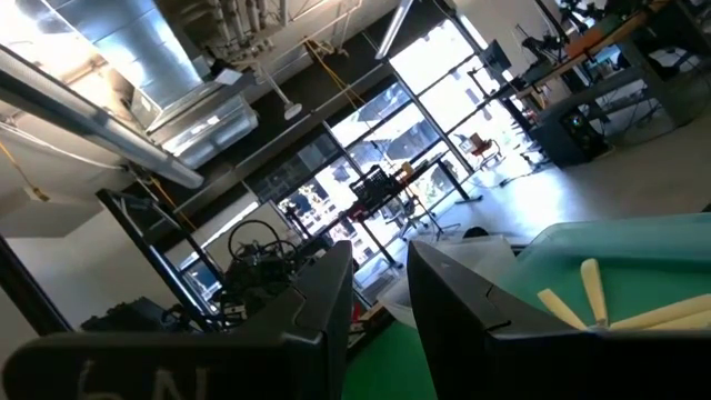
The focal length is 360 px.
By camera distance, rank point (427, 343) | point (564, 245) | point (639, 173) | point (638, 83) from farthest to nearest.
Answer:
point (638, 83), point (639, 173), point (564, 245), point (427, 343)

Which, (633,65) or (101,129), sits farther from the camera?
(633,65)

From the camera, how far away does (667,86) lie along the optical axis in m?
2.90

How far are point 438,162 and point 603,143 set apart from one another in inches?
73.83

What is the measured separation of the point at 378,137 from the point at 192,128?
7.490ft

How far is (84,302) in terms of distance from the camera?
3.35 m

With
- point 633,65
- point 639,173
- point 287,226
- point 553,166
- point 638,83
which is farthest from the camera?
point 287,226

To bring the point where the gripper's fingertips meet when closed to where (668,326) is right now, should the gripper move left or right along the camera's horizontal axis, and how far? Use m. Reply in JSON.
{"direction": "right", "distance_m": 0.258}

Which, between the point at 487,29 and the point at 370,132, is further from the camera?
the point at 370,132

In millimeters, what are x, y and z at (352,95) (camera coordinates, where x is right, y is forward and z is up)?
(-28, 4848, 1406)

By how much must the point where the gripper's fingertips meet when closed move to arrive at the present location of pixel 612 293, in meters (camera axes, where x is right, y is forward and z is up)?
(0.271, 0.283, -0.084)

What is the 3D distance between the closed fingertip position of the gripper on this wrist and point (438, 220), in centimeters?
467.4

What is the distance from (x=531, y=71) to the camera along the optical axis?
3.67 meters

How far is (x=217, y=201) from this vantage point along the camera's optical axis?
468.1cm

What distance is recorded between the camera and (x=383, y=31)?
4886 mm

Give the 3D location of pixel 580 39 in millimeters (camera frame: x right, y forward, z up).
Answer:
(1872, 2978, 1334)

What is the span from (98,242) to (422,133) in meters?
4.03

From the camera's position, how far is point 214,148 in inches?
173.35

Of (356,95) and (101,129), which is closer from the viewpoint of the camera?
(101,129)

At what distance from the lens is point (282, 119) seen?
4.77 meters

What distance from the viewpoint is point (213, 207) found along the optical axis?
4.67m

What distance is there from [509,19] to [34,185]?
16.019ft

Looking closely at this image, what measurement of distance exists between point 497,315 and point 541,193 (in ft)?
12.38

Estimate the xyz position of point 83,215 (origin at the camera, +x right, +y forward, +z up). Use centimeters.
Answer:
(-300.7, 398.6, -16.3)

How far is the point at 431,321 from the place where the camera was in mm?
86

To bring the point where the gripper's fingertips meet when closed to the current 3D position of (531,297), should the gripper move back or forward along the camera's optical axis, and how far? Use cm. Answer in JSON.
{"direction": "forward", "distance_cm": 36.3}
